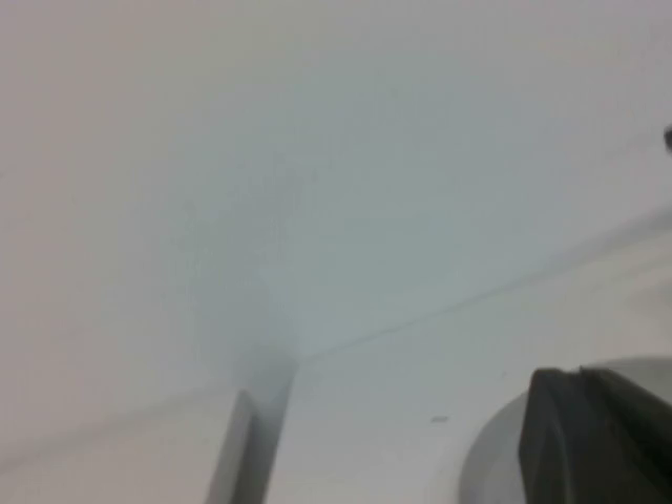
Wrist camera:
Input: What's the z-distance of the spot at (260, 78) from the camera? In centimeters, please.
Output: 54.1 centimeters.
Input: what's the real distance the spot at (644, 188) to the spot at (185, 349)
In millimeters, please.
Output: 458 millimeters.
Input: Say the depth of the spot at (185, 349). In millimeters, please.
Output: 645 millimeters.
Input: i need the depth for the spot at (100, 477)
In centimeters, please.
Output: 59.8 centimeters.
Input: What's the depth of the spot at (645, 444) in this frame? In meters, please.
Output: 0.088 meters.
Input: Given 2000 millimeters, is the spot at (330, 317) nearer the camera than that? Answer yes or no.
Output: Yes.
